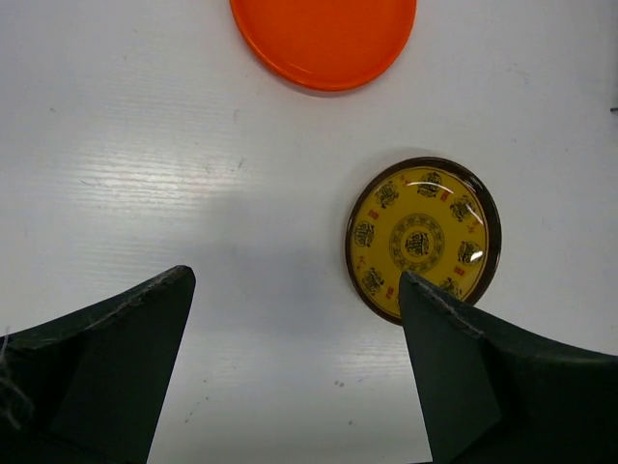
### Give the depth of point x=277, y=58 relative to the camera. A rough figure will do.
30 cm

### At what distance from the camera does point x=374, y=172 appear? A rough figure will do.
33 cm

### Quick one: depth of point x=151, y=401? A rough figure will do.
11 cm

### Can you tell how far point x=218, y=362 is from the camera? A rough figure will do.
32 cm

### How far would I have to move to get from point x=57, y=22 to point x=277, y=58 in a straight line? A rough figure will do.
16 cm

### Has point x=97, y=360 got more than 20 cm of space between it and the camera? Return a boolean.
false

